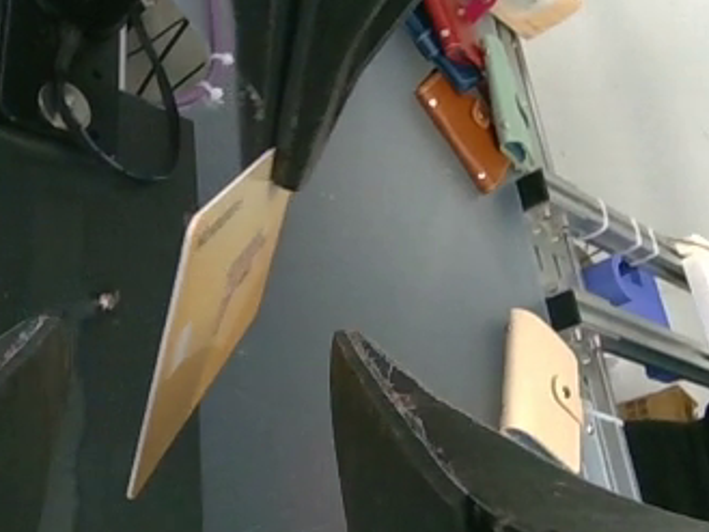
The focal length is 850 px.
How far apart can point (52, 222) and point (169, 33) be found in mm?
173

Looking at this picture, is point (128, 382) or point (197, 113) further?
point (197, 113)

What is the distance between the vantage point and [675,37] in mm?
2398

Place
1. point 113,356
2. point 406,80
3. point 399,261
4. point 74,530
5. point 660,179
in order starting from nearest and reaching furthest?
point 74,530 → point 113,356 → point 399,261 → point 406,80 → point 660,179

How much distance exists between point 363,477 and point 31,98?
13.75 inches

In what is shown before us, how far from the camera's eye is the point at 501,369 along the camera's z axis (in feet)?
2.138

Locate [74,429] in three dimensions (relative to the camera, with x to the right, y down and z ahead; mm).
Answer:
(-124, 73, 363)

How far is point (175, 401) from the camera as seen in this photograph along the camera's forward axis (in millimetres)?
167

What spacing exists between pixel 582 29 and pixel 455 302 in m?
2.115

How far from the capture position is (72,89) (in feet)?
1.390

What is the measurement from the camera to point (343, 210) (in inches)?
22.83

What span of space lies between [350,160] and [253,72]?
18.05 inches

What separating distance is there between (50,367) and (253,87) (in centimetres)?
6.4

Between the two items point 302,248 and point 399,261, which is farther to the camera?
point 399,261

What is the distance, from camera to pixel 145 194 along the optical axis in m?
0.446

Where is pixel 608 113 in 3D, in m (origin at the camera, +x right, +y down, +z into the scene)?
(0.687, -0.422, 2.446)

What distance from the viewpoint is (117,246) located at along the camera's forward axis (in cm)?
41.9

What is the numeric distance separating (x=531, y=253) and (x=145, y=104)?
40.5cm

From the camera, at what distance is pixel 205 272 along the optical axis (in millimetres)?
156

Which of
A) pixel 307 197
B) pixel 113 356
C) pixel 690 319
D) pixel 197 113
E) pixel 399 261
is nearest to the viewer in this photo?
pixel 113 356

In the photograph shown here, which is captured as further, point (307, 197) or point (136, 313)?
point (307, 197)

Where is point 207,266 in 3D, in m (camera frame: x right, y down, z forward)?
(-0.027, 0.000, 0.156)

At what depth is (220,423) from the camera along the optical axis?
429 mm
